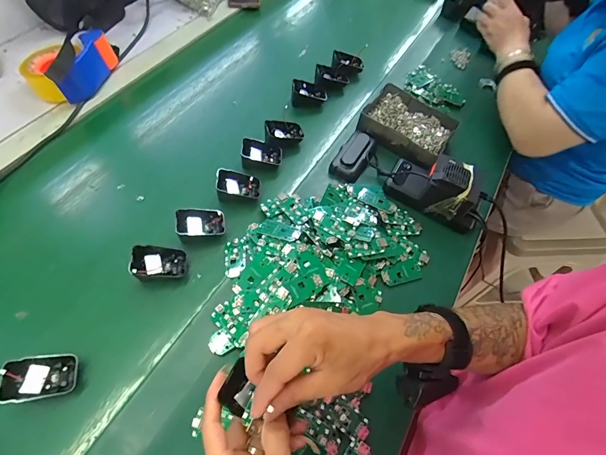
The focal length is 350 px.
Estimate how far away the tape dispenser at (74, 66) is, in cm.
63.5
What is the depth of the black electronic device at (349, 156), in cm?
60.6
